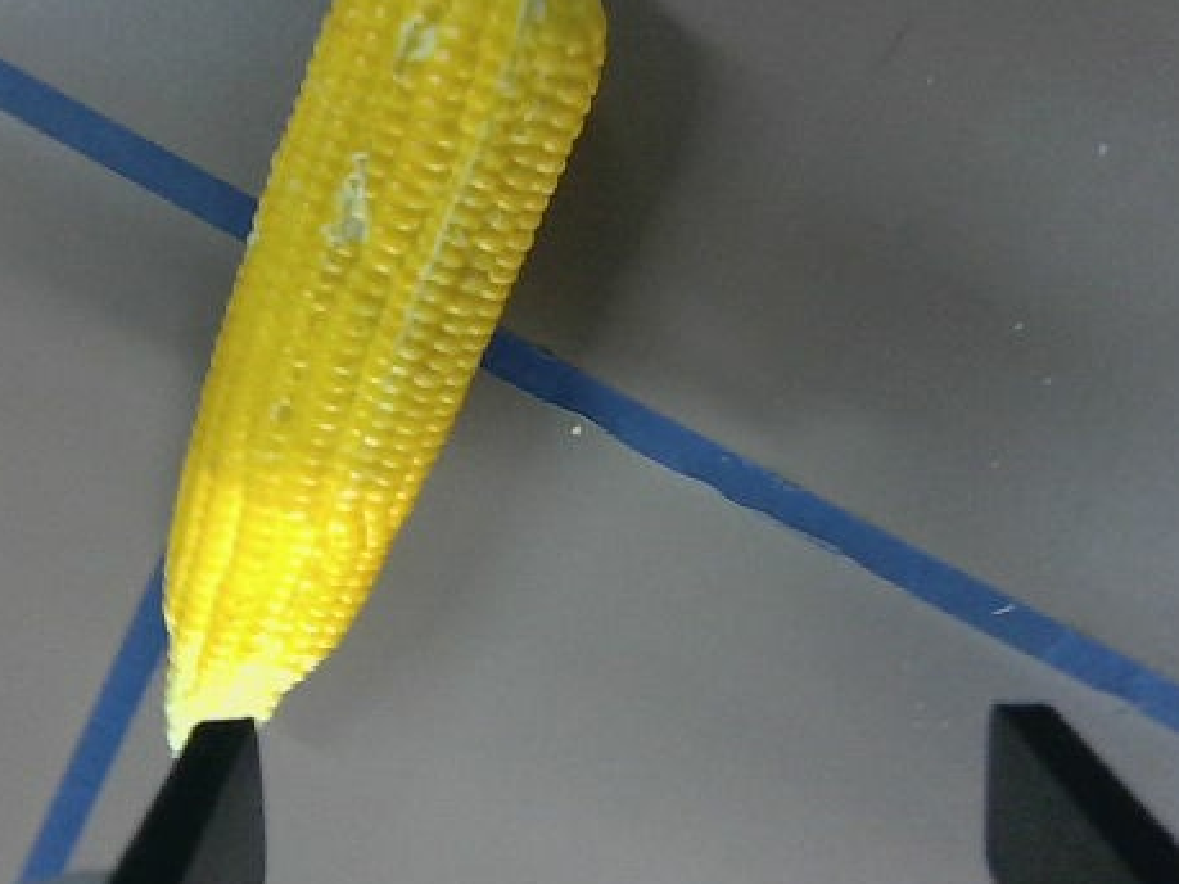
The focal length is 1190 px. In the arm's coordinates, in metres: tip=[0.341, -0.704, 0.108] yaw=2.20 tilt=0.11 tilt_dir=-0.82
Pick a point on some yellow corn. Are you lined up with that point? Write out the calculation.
Yellow corn: at (455, 62)
Going straight down, the gripper lands at: (633, 507)
Error right in the image ≈ -0.028 m
Error up in the image ≈ 0.094 m
Image right, in the arm's axes = (cos(yaw), sin(yaw)) = (cos(2.20), sin(2.20)) = (-0.589, 0.808)
Image up, in the arm's axes = (-sin(yaw), cos(yaw)) = (-0.808, -0.589)
Move = error right × image right + error up × image up = -0.028 × (-0.589, 0.808) + 0.094 × (-0.808, -0.589) = (-0.059, -0.078) m
Goal = tip + move = (0.341, -0.704) + (-0.059, -0.078) = (0.282, -0.782) m
Length of the move = √((-0.059)² + (-0.078)²) = 0.098 m
Lined up (within 0.02 m)? 0.098 ≥ 0.02, so no
